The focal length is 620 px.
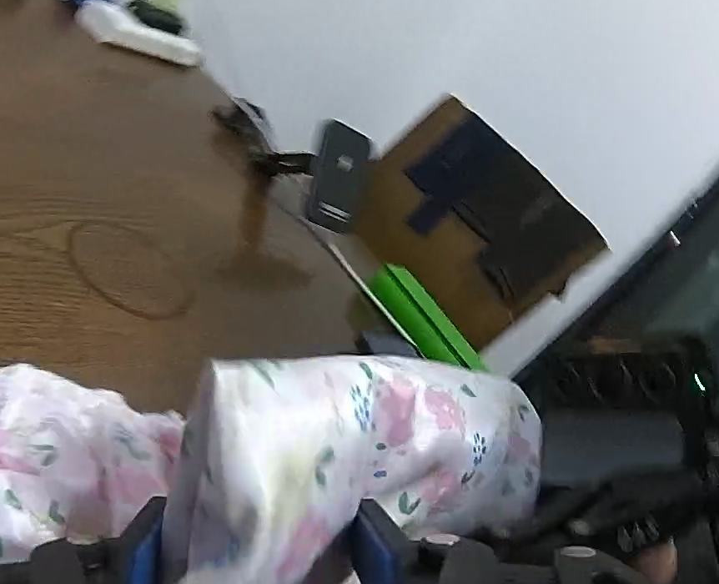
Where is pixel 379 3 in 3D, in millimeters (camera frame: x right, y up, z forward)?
(50, 511, 1024)

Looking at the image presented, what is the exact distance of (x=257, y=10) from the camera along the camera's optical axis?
2.914ft

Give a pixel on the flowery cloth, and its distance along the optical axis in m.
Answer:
(351, 448), 0.134 m

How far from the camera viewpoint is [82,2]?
0.606 metres

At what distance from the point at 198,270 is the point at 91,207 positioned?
0.077 metres

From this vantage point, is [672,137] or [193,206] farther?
[672,137]

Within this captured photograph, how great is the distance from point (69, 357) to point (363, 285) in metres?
0.326

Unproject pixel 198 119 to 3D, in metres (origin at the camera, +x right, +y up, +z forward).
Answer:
(-0.154, 0.172, 0.584)

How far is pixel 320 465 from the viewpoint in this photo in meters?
0.126

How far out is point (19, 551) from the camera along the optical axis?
142 mm

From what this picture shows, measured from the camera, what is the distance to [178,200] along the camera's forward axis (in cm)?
42.6

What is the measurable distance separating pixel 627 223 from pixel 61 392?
122.8 cm

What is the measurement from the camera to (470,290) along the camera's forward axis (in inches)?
39.45

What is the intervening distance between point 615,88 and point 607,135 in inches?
4.05

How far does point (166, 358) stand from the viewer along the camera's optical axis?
0.954 feet

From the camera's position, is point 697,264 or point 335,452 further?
point 697,264

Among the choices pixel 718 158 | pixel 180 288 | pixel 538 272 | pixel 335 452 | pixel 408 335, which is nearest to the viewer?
pixel 335 452

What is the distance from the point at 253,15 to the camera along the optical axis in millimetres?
889
